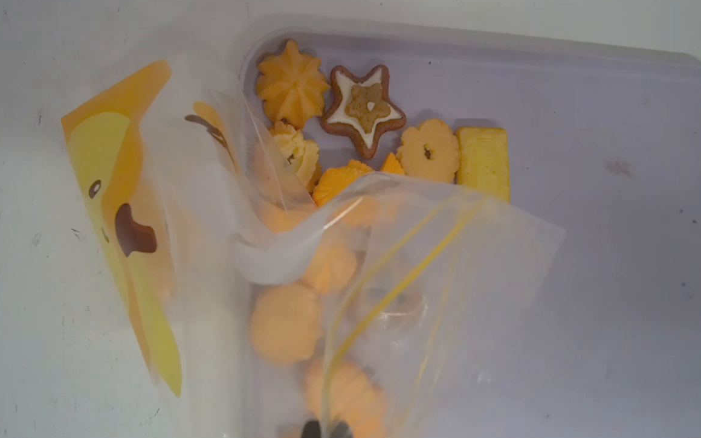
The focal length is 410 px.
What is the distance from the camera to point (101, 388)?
0.648 ft

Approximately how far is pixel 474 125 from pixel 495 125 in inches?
0.69

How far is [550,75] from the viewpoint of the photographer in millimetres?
305

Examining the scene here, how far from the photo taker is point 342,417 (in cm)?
9.3

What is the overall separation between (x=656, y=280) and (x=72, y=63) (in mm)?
411

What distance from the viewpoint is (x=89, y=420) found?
195 millimetres

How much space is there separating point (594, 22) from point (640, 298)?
0.19 metres

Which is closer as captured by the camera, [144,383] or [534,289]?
[144,383]

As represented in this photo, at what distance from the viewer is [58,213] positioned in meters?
0.19

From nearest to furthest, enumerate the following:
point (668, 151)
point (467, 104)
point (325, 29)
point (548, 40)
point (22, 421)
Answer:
point (22, 421)
point (325, 29)
point (467, 104)
point (548, 40)
point (668, 151)

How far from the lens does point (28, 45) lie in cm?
18.9

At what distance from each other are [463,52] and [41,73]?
253 millimetres

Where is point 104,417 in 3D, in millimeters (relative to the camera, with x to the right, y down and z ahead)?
(-127, 95, 198)

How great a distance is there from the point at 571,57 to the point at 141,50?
0.29 m

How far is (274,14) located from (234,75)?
4.4cm

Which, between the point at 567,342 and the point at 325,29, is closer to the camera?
the point at 325,29

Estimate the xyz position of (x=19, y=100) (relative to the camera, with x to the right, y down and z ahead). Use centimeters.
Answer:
(-17.0, -5.7, 18.7)

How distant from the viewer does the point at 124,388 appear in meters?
0.20

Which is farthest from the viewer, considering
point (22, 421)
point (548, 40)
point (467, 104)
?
point (548, 40)

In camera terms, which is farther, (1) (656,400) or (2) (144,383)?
(1) (656,400)

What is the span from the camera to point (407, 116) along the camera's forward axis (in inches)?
10.27

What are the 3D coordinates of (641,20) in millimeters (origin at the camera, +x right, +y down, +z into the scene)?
(224, -147, 342)

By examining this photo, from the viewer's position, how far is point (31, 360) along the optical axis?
186 mm
